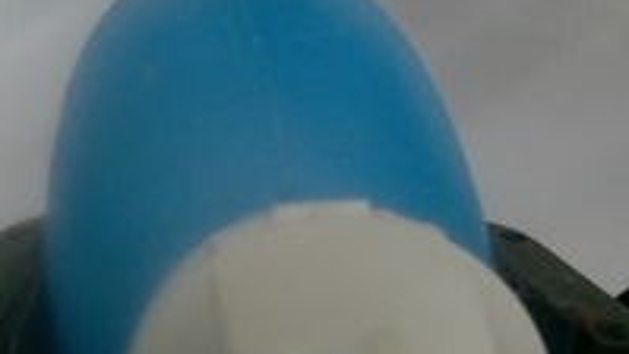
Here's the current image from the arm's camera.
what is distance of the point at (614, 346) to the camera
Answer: 77 mm
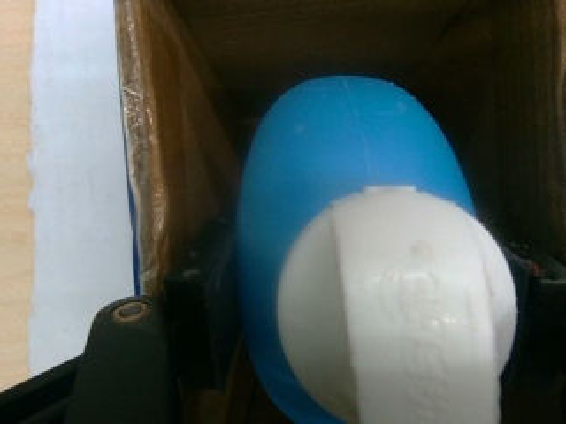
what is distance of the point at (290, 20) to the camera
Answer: 103 mm
